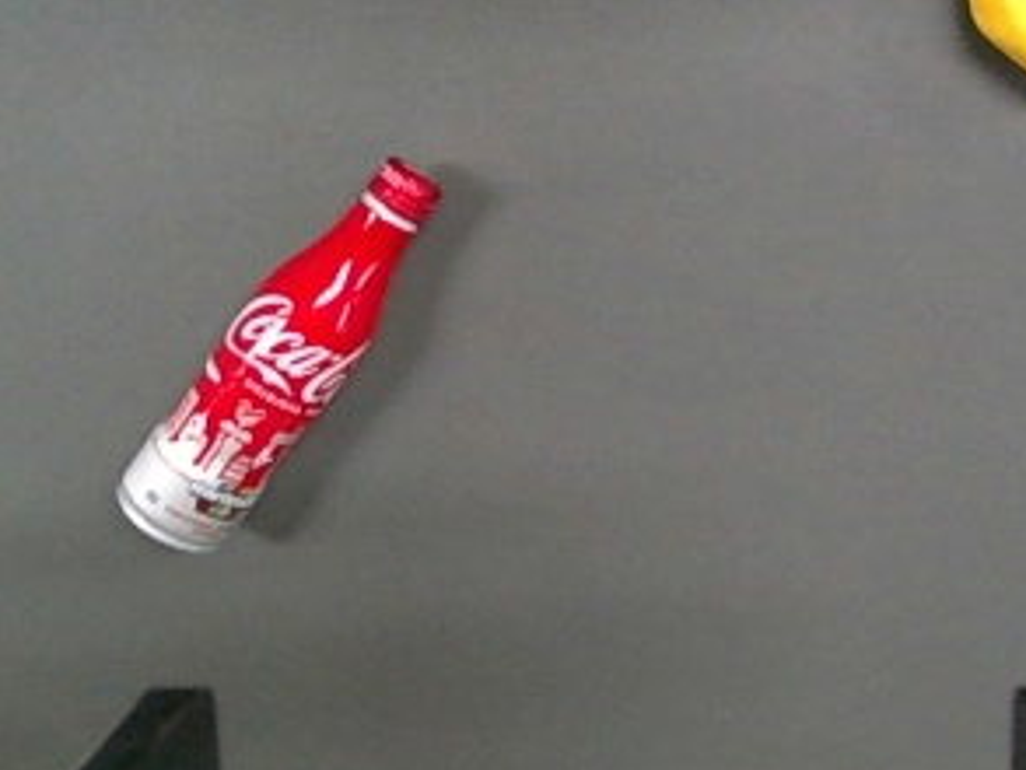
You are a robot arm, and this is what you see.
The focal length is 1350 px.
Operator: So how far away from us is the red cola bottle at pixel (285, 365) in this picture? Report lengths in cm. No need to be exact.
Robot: 56 centimetres
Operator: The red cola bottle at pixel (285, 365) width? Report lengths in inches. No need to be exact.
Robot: 2 inches
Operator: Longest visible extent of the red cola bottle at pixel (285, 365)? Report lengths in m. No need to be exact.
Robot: 0.20 metres
